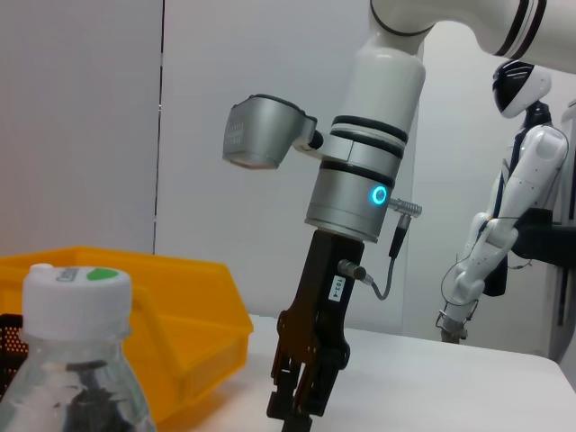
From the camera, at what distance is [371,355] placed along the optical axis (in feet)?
2.234

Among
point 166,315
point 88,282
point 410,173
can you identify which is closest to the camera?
point 88,282

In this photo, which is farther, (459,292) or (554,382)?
(459,292)

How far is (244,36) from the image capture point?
0.826m

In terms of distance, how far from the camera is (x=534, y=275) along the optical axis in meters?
2.433

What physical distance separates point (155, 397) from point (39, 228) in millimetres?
564

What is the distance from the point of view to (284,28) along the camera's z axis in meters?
0.811

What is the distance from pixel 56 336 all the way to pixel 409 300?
253.7 cm

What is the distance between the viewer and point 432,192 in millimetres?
2523

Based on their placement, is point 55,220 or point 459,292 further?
point 459,292

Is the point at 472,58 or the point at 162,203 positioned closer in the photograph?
the point at 162,203

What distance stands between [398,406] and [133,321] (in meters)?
0.271

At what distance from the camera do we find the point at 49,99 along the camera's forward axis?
87.2 cm

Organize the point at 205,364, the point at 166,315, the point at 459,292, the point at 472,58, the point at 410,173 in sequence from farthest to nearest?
the point at 472,58
the point at 459,292
the point at 410,173
the point at 166,315
the point at 205,364

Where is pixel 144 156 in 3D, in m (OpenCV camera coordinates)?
(-0.213, -0.097, 0.854)

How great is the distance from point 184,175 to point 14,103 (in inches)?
11.71

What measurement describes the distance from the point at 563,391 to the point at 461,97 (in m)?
2.060

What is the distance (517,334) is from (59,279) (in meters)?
2.612

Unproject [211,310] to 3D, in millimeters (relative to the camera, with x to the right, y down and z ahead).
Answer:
(-70, 93, 548)

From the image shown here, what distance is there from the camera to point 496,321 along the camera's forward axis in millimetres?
2492

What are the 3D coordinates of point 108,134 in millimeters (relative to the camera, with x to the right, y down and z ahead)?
(-270, -131, 859)

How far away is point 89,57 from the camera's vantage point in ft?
2.796

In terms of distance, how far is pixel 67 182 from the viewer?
87.9 cm
